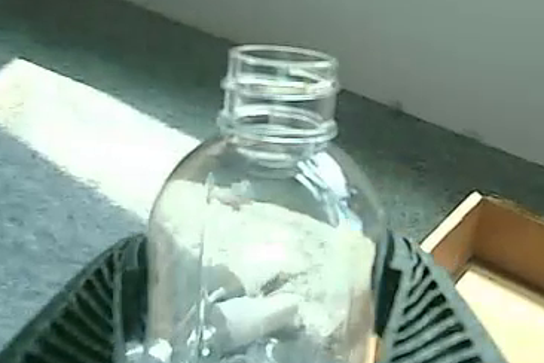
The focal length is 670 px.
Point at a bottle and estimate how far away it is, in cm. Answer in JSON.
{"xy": [265, 223], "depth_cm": 11.3}
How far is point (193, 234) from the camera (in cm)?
11.3
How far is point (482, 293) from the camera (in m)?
0.350
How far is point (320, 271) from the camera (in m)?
0.114
